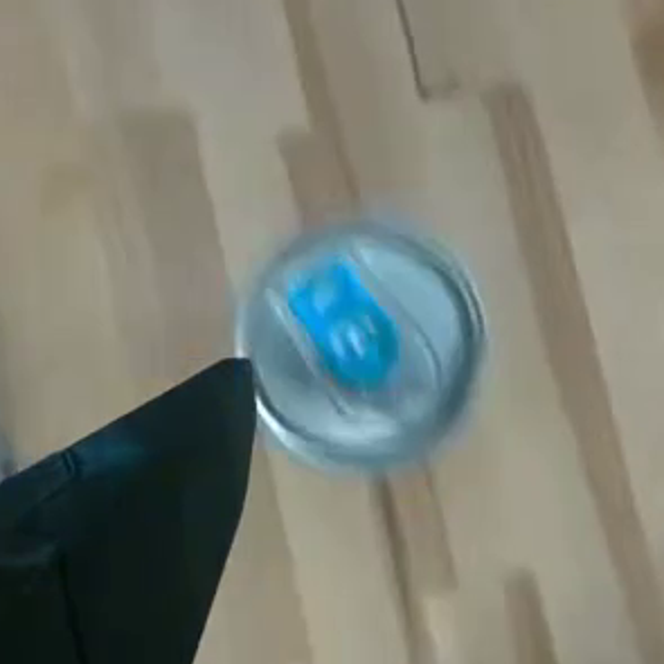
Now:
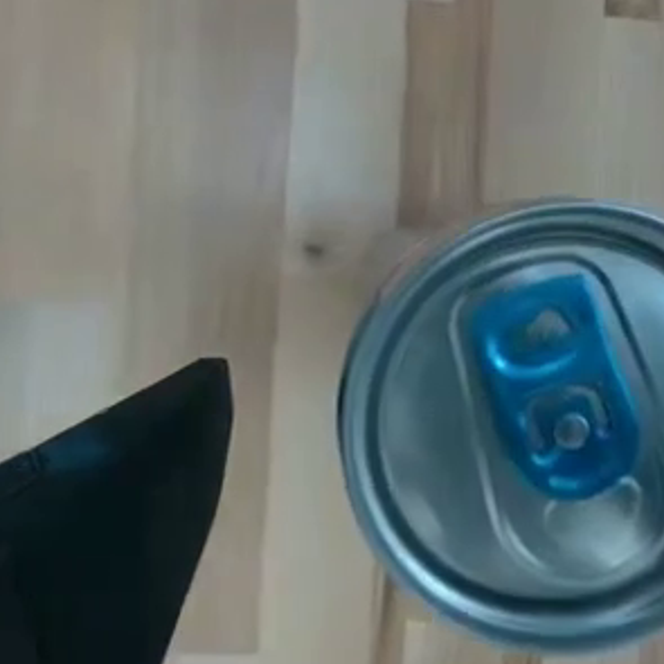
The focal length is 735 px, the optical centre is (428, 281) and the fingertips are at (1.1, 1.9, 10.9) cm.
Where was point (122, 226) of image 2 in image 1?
[121, 359]
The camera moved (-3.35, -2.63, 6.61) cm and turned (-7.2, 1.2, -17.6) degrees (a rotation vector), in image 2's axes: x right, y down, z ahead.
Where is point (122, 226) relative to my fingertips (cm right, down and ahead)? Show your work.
Same point in image 1: (121, 359)
Lens distortion: small
With the camera's turn undone = (121, 359) rotated by (7.2, -1.2, 17.6) degrees = (107, 168)
Disparity in y = 168 - 226 = -58 px
Pixels from centre = 168 - 281 = -113 px
Depth = (focal length * move down - pixels from centre * move ahead) / disparity = (735 * (-2.63) - (-113) * 6.61) / (-58) = (-1933.05 - (-746.93)) / (-58) = -1186.12 / (-58) = 20.5 cm
Right of the camera = (x - centre x) * depth / focal length = (122 - 428) * 20.5 / 735 = -8.5 cm
Down from the camera = (y - centre y) * depth / focal length = (226 - 281) * 20.5 / 735 = -1.5 cm
From the fingertips = (right, down, depth) - fingertips = (-8.5, -1.5, 20.5) - (1.1, 1.9, 10.9) = (-9.6, -3.4, 9.6) cm
Would closing now pinch that exact spot? no
